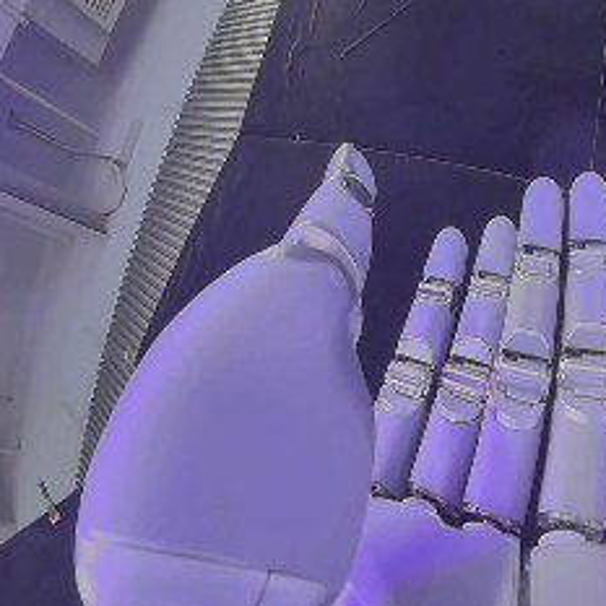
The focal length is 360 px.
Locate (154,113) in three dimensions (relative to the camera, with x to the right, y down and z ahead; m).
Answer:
(-0.697, -0.696, 1.465)

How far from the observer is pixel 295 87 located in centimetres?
99.7

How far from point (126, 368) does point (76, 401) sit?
1.466 ft

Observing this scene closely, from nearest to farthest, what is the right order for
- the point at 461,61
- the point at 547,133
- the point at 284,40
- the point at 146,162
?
the point at 547,133 → the point at 461,61 → the point at 284,40 → the point at 146,162

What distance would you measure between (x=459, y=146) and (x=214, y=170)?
0.809m

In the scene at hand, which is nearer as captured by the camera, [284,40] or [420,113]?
[420,113]

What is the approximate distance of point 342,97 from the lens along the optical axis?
891 mm

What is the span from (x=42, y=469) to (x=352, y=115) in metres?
2.012

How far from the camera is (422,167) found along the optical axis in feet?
2.411

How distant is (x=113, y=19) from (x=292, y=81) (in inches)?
53.69

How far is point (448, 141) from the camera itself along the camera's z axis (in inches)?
27.99

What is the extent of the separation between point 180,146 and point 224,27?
1.565 feet

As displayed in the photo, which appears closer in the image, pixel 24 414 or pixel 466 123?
pixel 466 123

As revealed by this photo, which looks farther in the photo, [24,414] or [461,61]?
[24,414]

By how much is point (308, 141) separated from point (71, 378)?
142.6 cm

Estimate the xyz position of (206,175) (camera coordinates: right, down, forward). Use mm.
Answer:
(-344, -358, 1191)

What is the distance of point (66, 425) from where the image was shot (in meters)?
1.480

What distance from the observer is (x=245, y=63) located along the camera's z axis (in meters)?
1.192

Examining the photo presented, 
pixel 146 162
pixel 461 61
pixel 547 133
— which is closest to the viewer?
pixel 547 133

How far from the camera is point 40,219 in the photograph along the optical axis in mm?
1479

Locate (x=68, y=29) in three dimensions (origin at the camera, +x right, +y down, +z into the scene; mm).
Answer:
(-1276, -1144, 1434)

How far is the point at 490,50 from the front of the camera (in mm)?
679

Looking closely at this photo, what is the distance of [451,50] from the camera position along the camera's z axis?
73.5 centimetres
